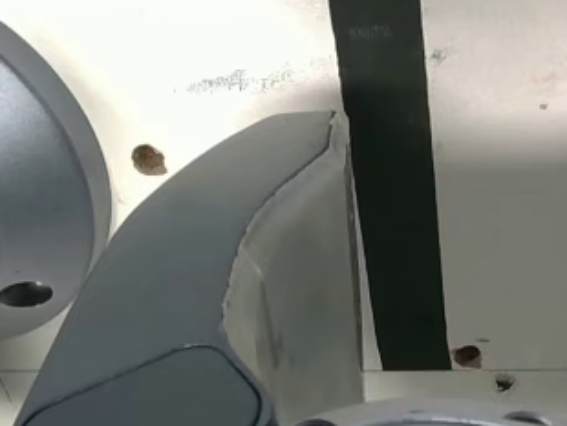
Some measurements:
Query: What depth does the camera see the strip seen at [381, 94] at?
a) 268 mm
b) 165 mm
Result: b
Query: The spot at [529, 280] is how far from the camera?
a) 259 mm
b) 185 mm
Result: b
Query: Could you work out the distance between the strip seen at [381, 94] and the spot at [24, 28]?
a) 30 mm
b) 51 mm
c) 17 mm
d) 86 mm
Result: d
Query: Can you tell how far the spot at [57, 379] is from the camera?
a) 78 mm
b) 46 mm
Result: a
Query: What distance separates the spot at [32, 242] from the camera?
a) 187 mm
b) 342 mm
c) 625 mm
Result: a
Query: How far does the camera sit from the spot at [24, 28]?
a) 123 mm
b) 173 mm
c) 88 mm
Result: b
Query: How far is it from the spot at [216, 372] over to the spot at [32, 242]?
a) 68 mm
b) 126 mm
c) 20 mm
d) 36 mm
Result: b
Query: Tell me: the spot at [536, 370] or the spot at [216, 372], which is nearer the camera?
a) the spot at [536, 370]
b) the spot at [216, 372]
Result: b
